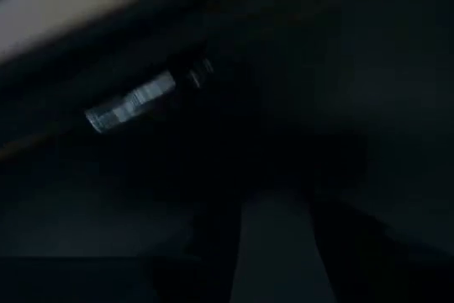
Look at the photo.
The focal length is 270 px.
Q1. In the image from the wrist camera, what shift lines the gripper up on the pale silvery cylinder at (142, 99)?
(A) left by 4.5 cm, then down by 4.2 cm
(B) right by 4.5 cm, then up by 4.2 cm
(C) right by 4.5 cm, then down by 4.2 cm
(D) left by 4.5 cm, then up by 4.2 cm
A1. (D) left by 4.5 cm, then up by 4.2 cm

